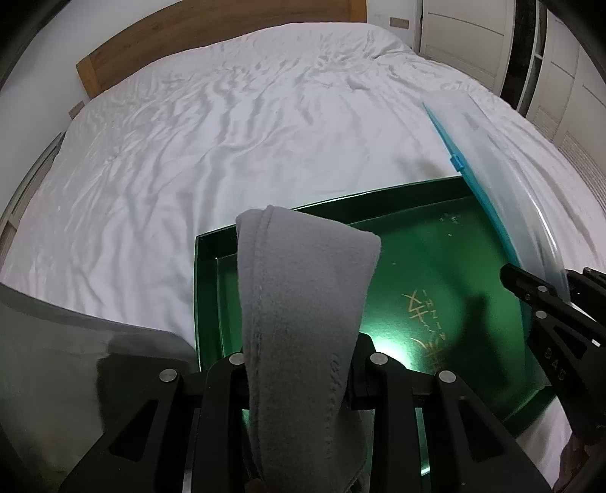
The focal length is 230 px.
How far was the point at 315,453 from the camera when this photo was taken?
0.055 m

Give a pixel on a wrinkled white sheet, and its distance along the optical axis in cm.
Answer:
[227, 133], 30.3 cm

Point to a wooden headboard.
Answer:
(189, 42)

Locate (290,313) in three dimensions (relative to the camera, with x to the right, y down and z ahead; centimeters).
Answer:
(-0.3, 1.7, 7.1)

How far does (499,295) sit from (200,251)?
10.45 inches

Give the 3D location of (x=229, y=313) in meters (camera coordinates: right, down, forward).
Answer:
(-0.058, 0.045, 0.178)

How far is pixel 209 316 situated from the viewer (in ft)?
0.534

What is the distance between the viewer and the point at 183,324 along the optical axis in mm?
174

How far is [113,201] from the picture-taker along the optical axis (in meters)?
0.253

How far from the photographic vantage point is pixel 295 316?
7.1 cm

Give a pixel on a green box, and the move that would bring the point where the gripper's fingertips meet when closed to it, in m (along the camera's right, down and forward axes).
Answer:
(447,288), offset (0.121, -0.008, 0.035)

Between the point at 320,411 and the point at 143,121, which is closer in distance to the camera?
the point at 320,411

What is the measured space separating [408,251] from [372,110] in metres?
0.259

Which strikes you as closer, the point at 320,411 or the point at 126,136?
the point at 320,411

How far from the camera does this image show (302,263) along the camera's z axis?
0.261 feet

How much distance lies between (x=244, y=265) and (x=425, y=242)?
0.173 meters

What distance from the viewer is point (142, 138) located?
0.358m

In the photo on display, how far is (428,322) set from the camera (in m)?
0.156

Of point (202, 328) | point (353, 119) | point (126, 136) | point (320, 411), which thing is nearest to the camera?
point (320, 411)

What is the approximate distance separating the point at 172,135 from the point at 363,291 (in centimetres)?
42.7

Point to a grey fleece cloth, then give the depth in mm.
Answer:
(303, 296), 74 mm
